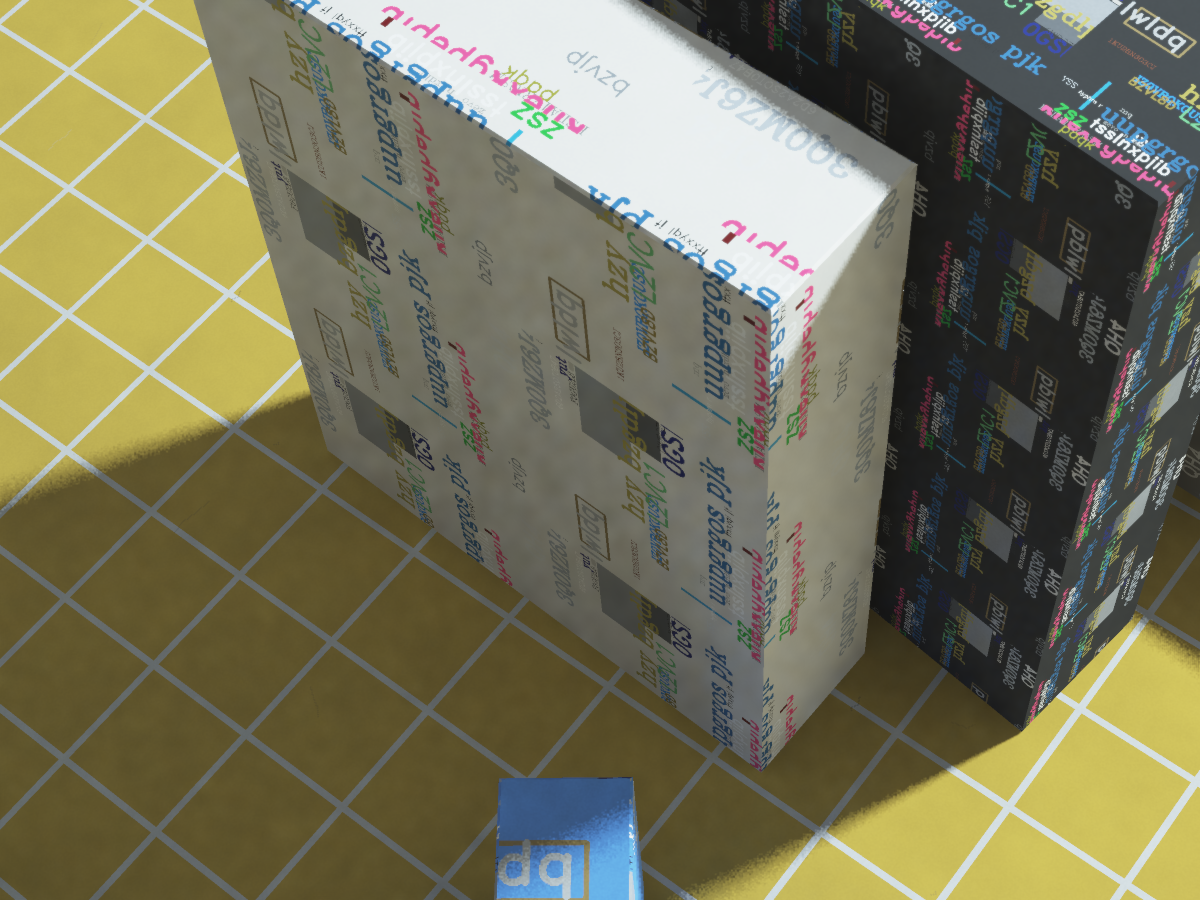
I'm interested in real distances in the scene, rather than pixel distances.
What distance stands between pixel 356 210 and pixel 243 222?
0.24 metres

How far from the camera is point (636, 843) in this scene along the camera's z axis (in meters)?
0.64

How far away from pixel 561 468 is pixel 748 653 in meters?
0.08

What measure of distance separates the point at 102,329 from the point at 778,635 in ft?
1.03

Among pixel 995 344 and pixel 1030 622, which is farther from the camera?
pixel 1030 622

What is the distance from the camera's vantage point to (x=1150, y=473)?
63.1cm

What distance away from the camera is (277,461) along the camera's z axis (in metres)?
0.79

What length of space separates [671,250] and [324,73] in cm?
11.8

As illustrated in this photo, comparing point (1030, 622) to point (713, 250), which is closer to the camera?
point (713, 250)

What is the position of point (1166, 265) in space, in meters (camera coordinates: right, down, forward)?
(0.132, -0.043, 0.517)

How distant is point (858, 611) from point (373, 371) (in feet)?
0.56

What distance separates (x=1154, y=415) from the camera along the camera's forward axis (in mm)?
594

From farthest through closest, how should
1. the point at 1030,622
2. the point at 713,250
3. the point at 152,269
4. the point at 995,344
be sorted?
the point at 152,269, the point at 1030,622, the point at 995,344, the point at 713,250

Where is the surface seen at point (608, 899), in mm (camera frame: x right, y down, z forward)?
(2, 122, 605)

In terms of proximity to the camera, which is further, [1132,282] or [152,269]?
[152,269]

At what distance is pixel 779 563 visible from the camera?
607 mm

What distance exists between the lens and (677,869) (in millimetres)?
701

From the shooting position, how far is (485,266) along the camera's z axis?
0.59 meters

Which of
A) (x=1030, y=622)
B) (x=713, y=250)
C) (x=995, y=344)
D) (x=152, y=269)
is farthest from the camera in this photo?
(x=152, y=269)

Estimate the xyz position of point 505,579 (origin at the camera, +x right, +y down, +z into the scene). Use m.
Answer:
(-0.032, 0.044, 0.755)

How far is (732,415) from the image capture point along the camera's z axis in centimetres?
54.8

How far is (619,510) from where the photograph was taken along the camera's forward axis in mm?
642

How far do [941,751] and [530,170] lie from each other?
280 millimetres
